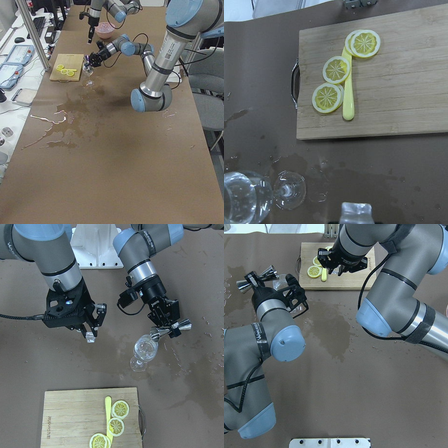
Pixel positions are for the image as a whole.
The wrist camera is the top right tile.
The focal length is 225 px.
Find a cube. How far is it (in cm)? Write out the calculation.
Location: (356, 213)
Endpoints: (340, 215), (371, 215)
Size in pixels = 371 - 340 = 31 px
Real size ≈ 2.1 cm
Depth = focal length * real size / size in pixels = 225 * 2.1 / 31 = 15.2 cm
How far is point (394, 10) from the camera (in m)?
0.458
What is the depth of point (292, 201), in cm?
42.4
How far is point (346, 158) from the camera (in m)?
0.418
